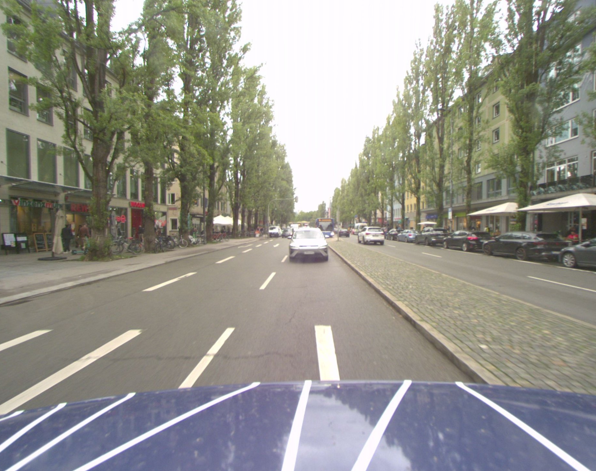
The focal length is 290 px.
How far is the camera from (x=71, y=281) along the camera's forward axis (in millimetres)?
9952

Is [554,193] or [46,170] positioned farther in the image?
[554,193]

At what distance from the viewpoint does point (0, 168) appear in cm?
1722

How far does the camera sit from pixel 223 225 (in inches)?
1971

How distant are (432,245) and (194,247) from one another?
2015 centimetres

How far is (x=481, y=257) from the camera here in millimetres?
15335

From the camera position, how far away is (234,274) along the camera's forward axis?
1117 cm

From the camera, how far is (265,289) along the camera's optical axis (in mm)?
8114

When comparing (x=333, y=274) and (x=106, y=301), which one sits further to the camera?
(x=333, y=274)

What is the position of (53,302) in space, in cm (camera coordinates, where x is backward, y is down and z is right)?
(-753, 165, -602)

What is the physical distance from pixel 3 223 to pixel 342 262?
19139 mm

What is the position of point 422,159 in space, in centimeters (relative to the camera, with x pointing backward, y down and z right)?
(-3389, -884, 1470)

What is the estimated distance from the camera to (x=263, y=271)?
37.2 feet

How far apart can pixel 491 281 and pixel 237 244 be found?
23.9 meters

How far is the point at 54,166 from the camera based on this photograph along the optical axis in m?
20.7

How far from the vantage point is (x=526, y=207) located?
784 inches

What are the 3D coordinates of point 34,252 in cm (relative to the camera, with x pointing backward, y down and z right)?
(-1916, 106, -1649)

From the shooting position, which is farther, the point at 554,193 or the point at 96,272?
the point at 554,193

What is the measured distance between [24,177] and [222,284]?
18460 mm

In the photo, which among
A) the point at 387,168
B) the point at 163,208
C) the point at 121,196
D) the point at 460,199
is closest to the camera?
the point at 121,196

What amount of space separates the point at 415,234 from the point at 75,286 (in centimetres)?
2824

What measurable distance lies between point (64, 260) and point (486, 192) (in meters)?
40.0

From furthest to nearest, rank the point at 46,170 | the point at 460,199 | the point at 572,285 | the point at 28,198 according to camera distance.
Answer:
1. the point at 460,199
2. the point at 46,170
3. the point at 28,198
4. the point at 572,285
